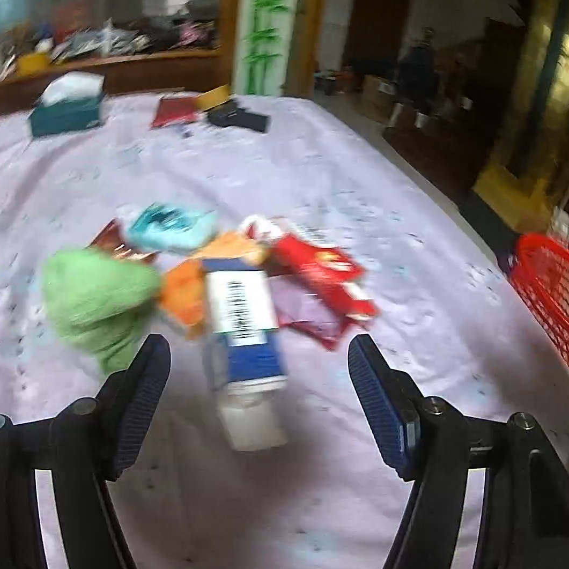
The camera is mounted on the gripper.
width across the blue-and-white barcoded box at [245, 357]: 3.9 cm
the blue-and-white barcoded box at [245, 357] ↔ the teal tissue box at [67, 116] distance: 53.9 cm
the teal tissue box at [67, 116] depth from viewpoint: 47.5 cm
